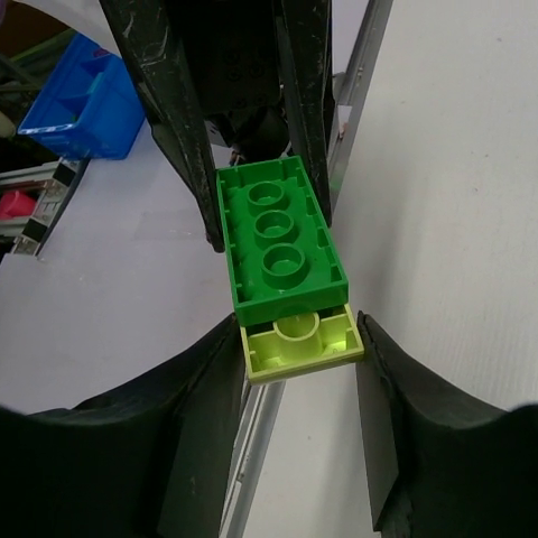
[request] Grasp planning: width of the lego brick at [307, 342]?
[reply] Approximately 0.6 inches.
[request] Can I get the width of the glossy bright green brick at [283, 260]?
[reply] Approximately 1.2 inches.
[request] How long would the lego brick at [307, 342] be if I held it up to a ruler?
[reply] Approximately 1.2 inches.
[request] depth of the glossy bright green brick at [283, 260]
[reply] Approximately 5.1 inches.
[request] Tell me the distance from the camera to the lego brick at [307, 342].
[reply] Approximately 4.6 inches.
